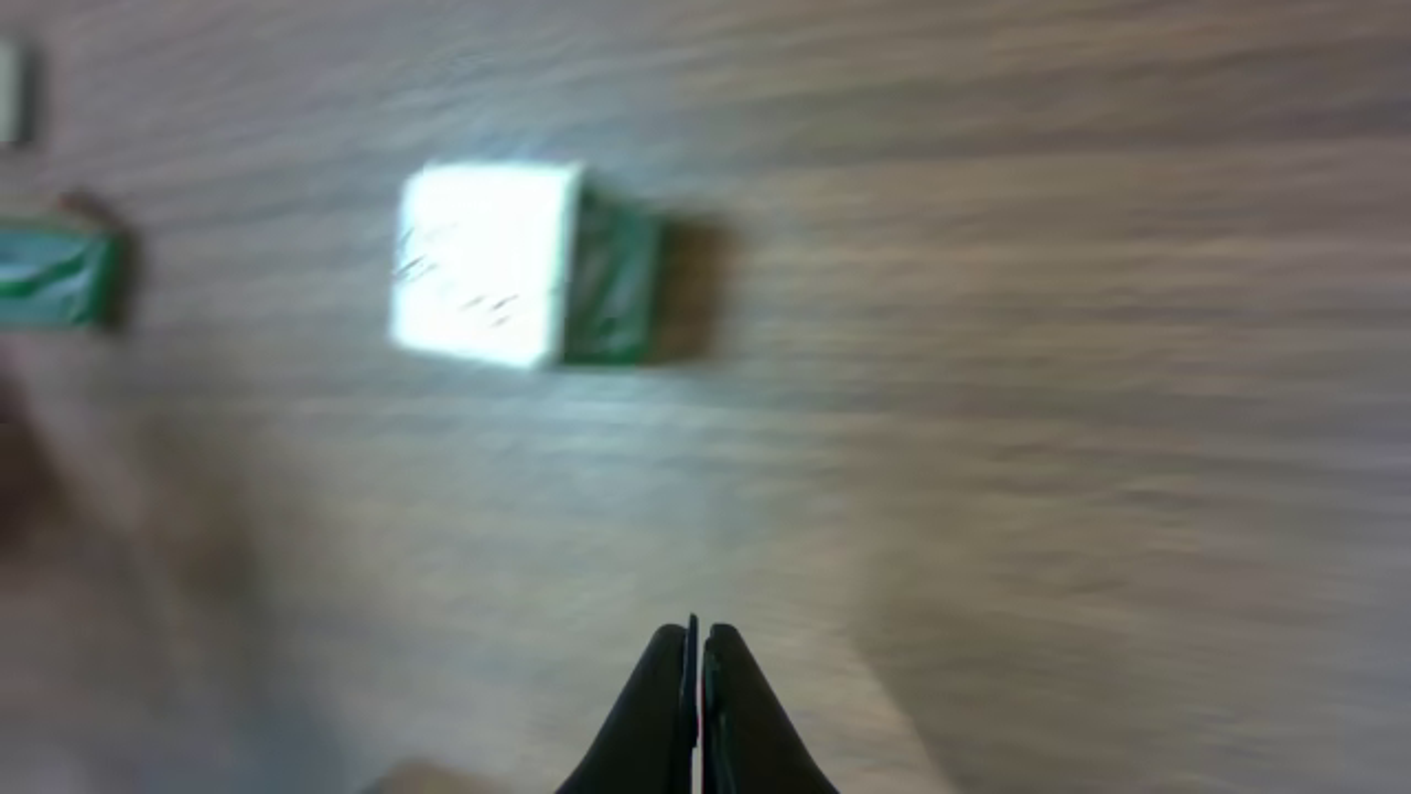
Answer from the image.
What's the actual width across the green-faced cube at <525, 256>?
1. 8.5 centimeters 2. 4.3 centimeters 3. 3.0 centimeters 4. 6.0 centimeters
3
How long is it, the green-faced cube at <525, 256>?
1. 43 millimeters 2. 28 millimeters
1
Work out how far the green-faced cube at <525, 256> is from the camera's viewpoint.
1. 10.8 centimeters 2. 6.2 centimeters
1
